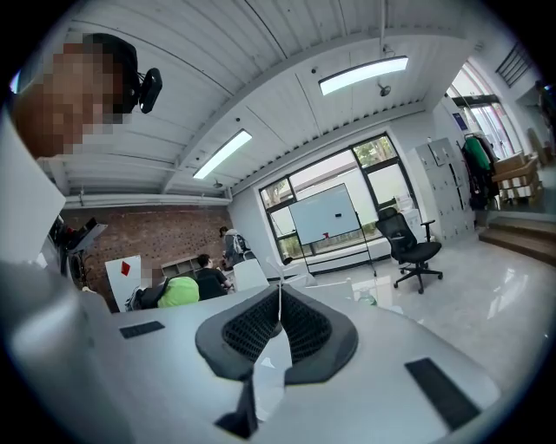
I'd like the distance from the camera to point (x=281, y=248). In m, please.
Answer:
About 3.477 m.
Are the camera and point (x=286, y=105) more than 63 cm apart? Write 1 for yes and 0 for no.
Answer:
1
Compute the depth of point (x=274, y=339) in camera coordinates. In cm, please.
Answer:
About 46.0 cm.
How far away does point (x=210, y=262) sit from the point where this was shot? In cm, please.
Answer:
About 191.7 cm.
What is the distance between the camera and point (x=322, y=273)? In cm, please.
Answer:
About 261.5 cm.
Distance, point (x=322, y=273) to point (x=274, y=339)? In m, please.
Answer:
About 2.429 m.
